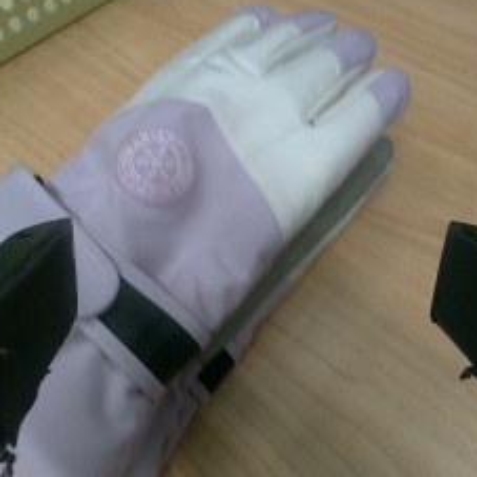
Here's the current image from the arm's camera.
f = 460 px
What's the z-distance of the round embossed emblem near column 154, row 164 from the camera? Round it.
16 centimetres, roughly.
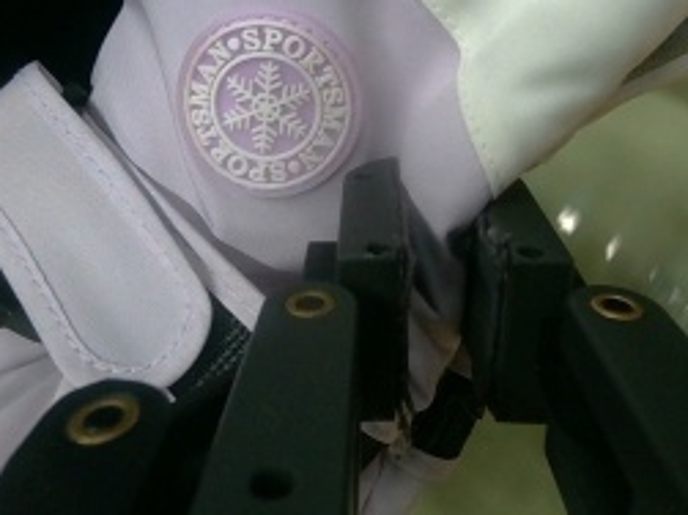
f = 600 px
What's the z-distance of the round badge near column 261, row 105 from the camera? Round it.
9 centimetres, roughly.
